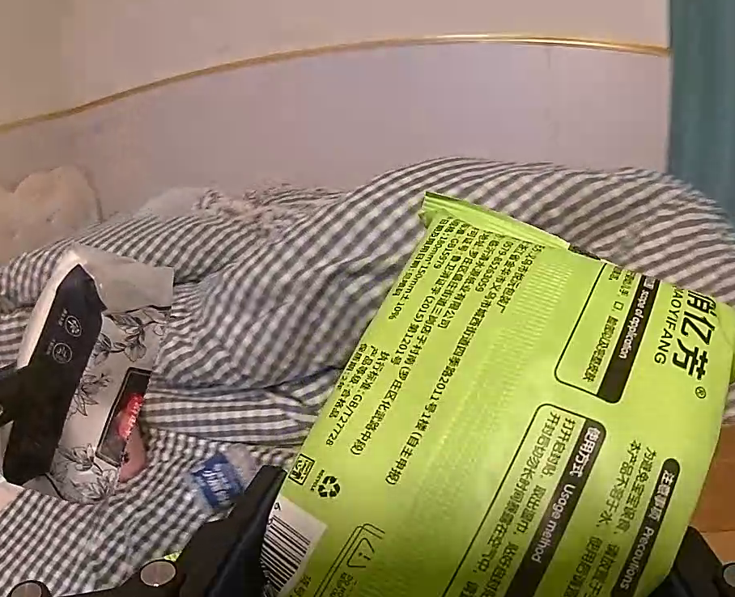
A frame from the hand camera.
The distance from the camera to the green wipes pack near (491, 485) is 8 cm.
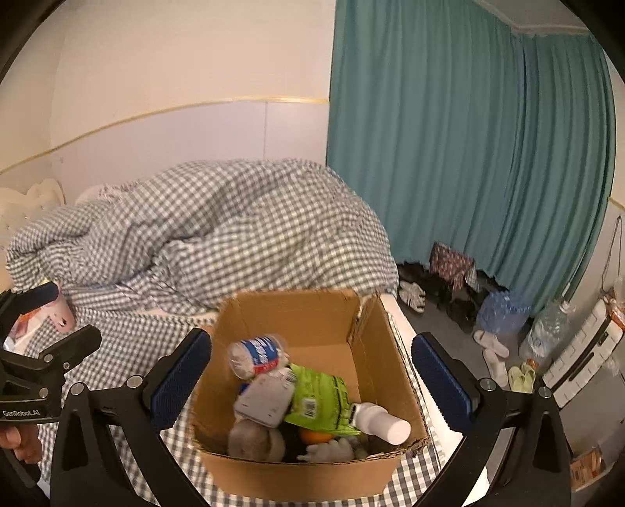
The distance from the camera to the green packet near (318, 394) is 31 cm.
